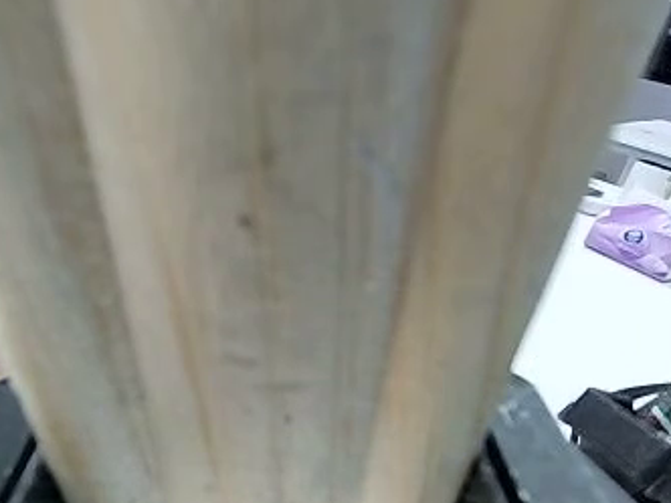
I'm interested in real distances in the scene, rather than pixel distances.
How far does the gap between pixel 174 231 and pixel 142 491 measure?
3.0cm

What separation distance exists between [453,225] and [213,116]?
21mm

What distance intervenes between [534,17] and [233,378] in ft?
0.12

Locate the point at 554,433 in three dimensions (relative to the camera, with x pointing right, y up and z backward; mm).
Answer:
(23, -19, -65)

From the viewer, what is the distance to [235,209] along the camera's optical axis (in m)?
0.05

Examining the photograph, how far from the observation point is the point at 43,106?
44 millimetres

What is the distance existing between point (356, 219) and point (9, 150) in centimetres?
2.7

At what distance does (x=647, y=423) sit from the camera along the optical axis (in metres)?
0.23

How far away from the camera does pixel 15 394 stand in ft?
0.21

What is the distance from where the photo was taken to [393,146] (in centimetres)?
4.8

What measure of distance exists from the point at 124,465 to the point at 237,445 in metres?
0.01

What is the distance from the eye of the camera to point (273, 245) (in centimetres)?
5.0

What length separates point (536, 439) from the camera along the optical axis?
64 millimetres

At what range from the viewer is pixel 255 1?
0.04 metres

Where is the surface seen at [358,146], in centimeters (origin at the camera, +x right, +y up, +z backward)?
(0.2, 0.8, -4.7)

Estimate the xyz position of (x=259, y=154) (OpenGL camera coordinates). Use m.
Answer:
(-0.006, 0.007, -0.047)

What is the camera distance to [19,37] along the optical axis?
0.140ft
